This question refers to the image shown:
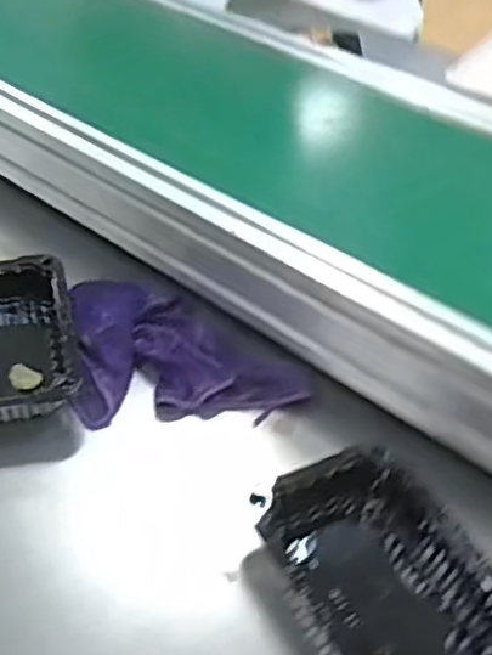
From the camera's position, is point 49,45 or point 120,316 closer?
point 120,316

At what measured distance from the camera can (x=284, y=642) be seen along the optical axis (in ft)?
1.569

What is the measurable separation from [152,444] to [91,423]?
51 mm

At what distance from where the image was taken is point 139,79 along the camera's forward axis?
1623mm

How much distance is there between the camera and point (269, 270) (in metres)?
0.608

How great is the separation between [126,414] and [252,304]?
0.138m

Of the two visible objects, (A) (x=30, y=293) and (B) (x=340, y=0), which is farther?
(B) (x=340, y=0)

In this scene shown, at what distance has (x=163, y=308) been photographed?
0.674 meters

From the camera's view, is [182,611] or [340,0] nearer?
[182,611]

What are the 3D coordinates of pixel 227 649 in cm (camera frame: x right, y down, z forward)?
(-1.2, 20.8, 47.3)

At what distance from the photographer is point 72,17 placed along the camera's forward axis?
158.3 cm

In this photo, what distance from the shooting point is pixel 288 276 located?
0.591 metres

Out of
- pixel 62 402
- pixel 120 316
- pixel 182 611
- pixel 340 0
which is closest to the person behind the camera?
pixel 182 611

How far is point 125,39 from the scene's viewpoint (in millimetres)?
1556

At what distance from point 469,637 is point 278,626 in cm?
12.4

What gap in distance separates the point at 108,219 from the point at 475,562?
0.422 m

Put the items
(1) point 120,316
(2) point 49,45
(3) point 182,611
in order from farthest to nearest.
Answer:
(2) point 49,45, (1) point 120,316, (3) point 182,611

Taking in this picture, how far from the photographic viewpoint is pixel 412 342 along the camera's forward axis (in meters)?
0.544

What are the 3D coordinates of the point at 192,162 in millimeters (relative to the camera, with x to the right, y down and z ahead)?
(-119, -352, 1708)

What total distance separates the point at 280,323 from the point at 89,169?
0.228 metres

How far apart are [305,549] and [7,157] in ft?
1.579

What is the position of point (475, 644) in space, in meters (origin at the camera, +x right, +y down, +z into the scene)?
(0.149, 0.206, 0.485)

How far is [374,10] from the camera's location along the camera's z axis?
1.324 meters
